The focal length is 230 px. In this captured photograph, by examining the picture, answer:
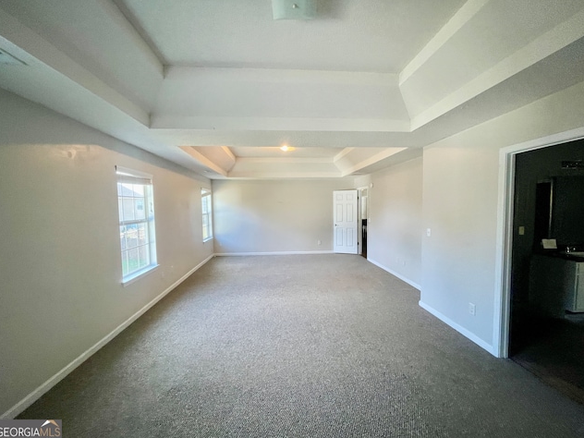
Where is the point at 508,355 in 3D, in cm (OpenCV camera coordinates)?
(207, 130, 224)

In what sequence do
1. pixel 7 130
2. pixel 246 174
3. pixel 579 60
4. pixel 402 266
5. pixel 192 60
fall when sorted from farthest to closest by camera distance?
pixel 246 174 → pixel 402 266 → pixel 192 60 → pixel 7 130 → pixel 579 60

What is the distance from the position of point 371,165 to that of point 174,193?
4.04m

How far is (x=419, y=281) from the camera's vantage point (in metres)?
4.14

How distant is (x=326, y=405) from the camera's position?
5.57ft

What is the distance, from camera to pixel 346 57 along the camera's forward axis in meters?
2.06

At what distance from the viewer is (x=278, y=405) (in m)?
1.71

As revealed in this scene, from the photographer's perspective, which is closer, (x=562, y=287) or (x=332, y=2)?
(x=332, y=2)

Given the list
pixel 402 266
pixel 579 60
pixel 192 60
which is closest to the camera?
pixel 579 60

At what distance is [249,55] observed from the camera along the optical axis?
6.67ft

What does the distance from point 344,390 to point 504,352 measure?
1655mm

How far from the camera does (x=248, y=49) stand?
1948 millimetres

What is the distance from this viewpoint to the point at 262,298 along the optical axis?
3.76m

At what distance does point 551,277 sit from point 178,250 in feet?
19.2

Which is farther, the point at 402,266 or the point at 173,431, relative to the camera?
the point at 402,266

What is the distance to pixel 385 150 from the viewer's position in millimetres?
4021

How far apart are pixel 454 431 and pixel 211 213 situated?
6.80 metres

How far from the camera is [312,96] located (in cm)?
236

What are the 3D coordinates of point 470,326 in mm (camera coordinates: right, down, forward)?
(1958, 1181, 2567)

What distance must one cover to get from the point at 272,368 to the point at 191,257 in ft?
13.0

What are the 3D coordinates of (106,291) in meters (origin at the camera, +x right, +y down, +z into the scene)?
(-2.06, 0.81, 2.58)

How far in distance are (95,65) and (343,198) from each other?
246 inches

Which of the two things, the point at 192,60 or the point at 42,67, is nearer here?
the point at 42,67
